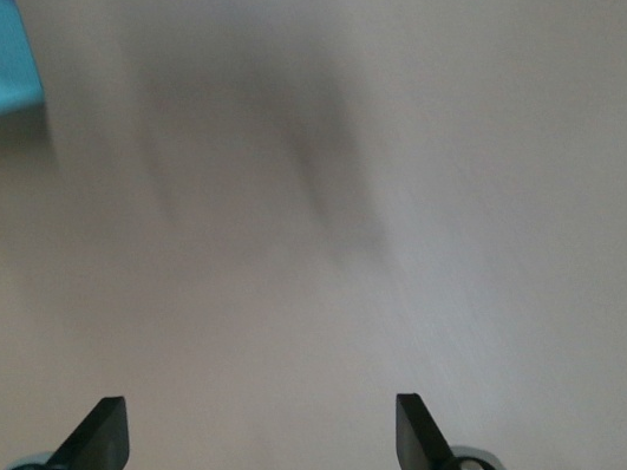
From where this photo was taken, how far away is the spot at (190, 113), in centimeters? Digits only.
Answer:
29.3
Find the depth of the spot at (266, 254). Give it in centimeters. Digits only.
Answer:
30.3
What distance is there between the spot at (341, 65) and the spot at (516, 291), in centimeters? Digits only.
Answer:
18.1
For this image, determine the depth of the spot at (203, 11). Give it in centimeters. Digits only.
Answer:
28.3
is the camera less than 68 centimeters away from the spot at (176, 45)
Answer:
yes
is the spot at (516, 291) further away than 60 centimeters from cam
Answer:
no
